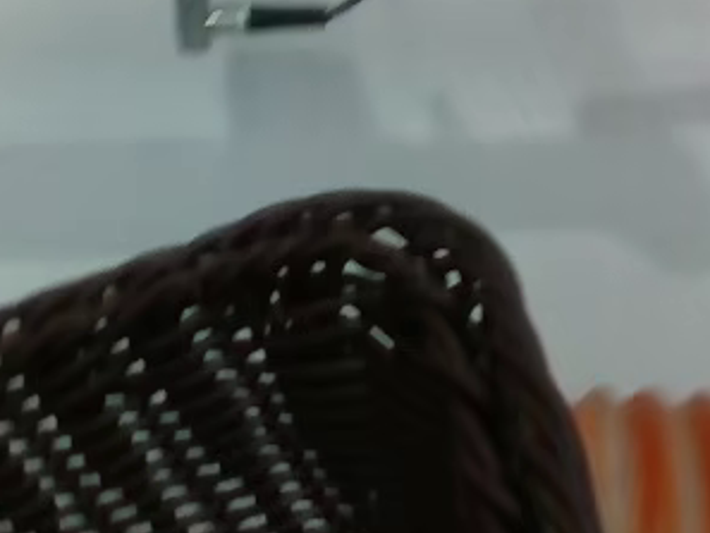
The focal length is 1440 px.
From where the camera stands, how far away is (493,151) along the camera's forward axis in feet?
1.79

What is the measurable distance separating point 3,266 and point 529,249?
0.18 meters

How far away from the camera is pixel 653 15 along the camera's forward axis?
609mm

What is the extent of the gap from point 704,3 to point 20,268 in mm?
308

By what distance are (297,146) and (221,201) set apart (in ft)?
0.13

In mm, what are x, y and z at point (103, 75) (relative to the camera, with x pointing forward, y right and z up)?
(563, -99, 75)

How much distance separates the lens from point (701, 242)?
51.8 cm

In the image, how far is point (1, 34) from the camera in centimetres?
57.6

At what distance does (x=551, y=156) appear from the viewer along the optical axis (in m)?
0.55

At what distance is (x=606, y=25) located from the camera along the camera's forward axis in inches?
23.76

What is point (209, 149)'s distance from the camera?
538 millimetres

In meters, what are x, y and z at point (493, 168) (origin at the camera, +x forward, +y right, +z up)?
(0.539, 0.051, 0.036)

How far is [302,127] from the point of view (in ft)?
1.80

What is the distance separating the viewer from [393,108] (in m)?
0.56

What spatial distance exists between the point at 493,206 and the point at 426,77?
0.249ft

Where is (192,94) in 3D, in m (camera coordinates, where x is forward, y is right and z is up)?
(0.559, -0.063, 0.067)
